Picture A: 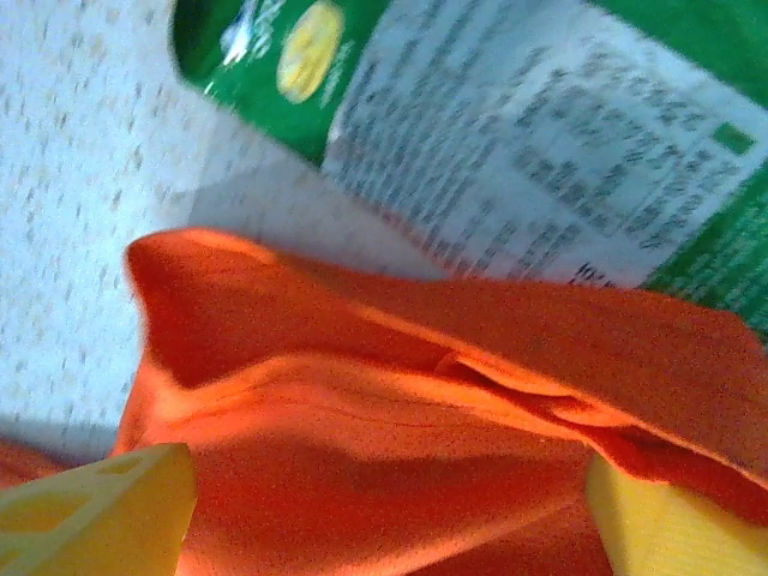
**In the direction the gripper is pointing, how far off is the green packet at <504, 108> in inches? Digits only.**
0.4

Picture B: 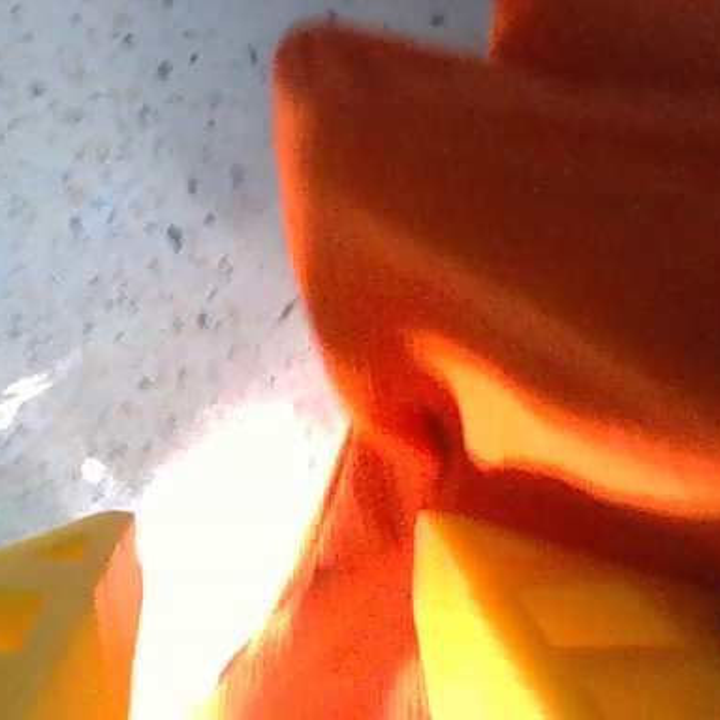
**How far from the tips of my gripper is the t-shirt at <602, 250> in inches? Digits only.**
2.2

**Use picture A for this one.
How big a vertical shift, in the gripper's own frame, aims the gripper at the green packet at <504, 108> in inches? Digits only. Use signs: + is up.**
2.6

